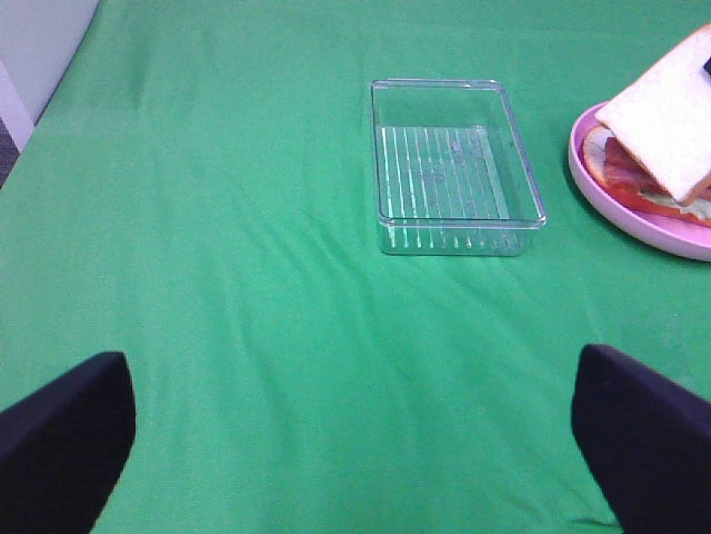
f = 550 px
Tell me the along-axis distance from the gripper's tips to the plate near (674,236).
Around 32.3 cm

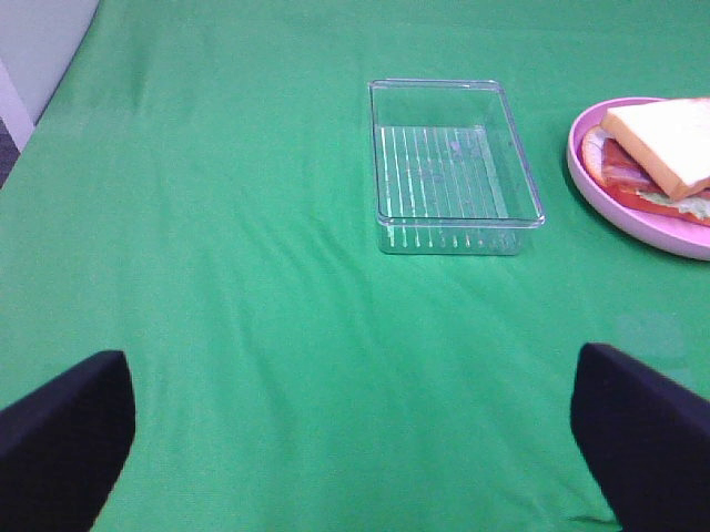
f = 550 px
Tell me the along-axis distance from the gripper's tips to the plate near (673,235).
Around 32.3 cm

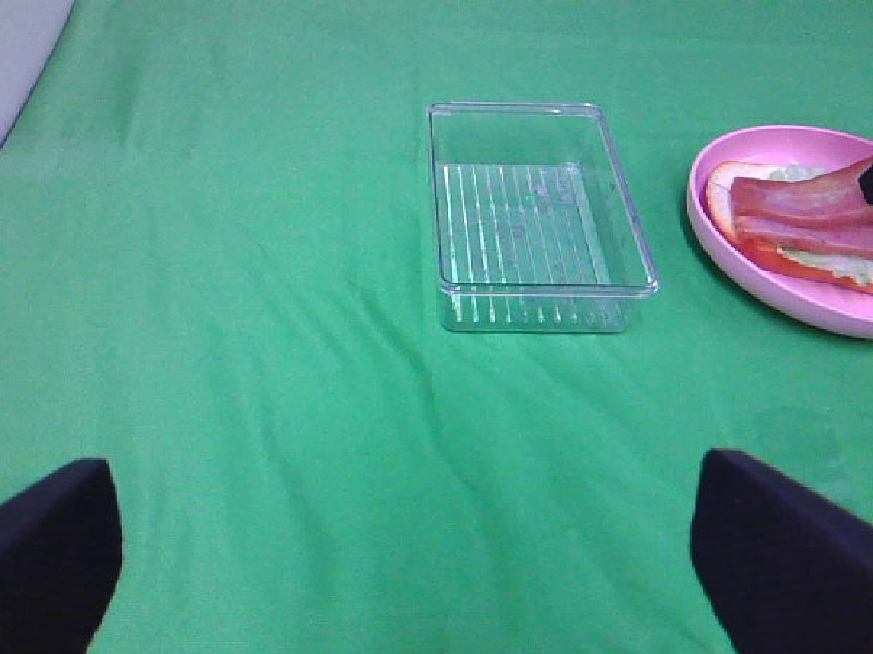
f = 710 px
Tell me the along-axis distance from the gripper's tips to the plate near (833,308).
Around 32.2 cm

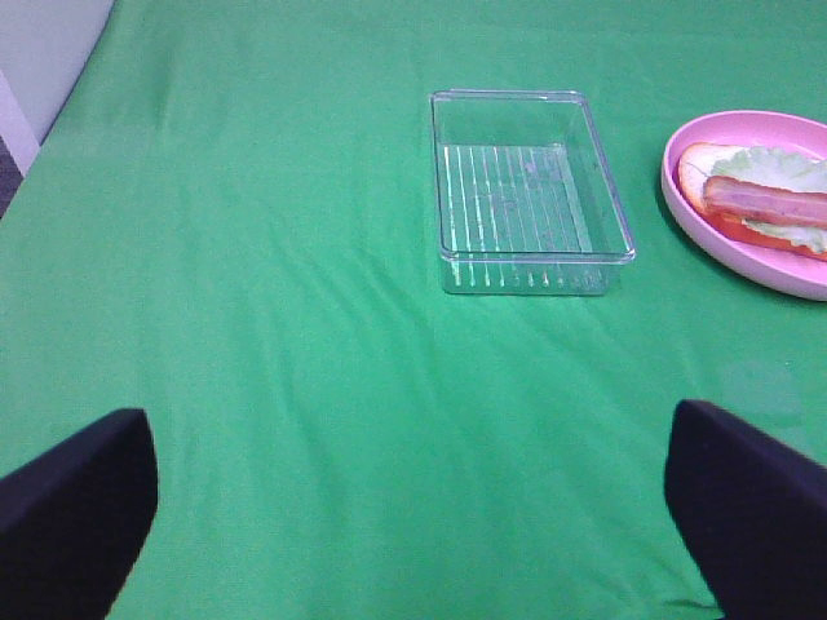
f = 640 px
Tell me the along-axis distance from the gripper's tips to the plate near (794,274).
Around 32.1 cm

